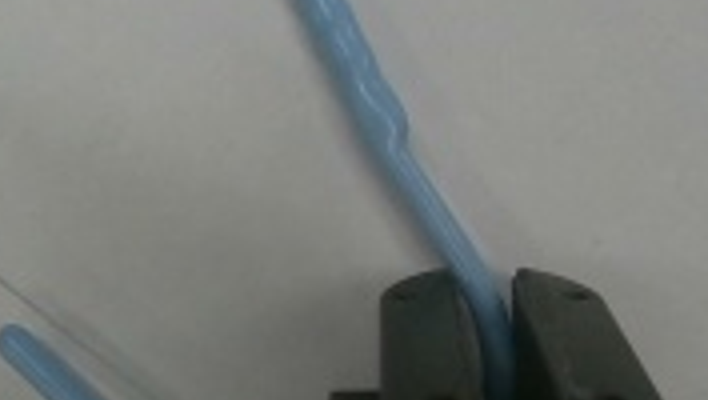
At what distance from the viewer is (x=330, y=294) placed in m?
0.11

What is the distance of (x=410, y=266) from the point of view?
0.11 meters

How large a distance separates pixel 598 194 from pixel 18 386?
0.264 feet

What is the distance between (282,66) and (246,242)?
23mm

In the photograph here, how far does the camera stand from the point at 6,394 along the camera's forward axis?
117 millimetres

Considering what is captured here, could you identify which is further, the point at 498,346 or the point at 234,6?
the point at 234,6

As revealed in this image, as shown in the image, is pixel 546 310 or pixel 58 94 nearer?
pixel 546 310

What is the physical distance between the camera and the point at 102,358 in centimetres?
11.6

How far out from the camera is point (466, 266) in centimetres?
10.9

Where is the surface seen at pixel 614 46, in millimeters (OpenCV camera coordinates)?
(33, -19, 111)

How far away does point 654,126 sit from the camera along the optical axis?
110 millimetres

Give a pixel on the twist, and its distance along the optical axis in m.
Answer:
[346, 38], 0.114 m

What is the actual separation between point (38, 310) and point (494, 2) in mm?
72

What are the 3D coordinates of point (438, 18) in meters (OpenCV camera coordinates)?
(0.011, -0.023, 0.115)

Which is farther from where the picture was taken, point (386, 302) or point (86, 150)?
point (86, 150)

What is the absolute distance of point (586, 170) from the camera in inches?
4.34

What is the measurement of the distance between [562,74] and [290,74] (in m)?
0.04

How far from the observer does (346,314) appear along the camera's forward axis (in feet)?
0.37
